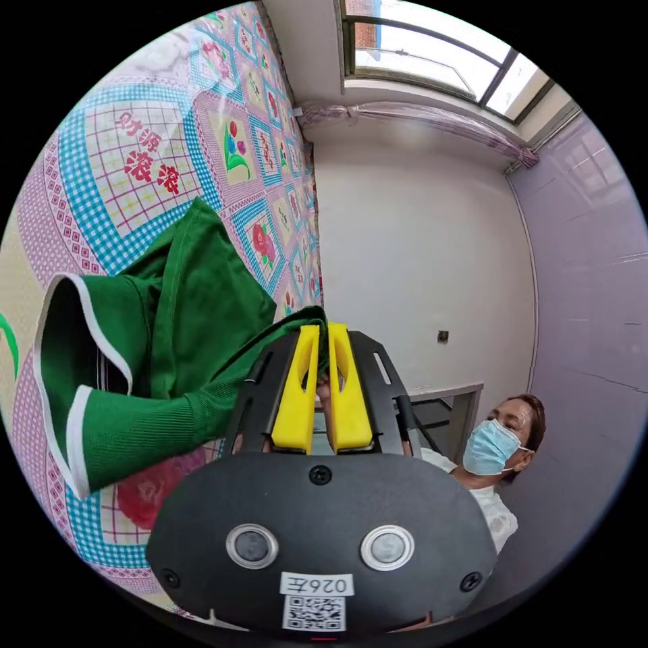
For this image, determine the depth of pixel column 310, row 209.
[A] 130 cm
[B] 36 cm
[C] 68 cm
[A]
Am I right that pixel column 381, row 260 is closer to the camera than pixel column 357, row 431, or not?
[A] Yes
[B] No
[B]
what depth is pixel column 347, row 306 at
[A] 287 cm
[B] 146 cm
[B]
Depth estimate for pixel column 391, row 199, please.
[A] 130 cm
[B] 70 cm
[A]
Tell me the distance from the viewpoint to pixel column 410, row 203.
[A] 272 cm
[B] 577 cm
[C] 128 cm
[C]
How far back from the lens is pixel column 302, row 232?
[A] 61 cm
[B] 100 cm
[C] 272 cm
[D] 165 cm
[B]
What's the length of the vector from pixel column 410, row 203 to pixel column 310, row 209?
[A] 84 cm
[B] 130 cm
[A]
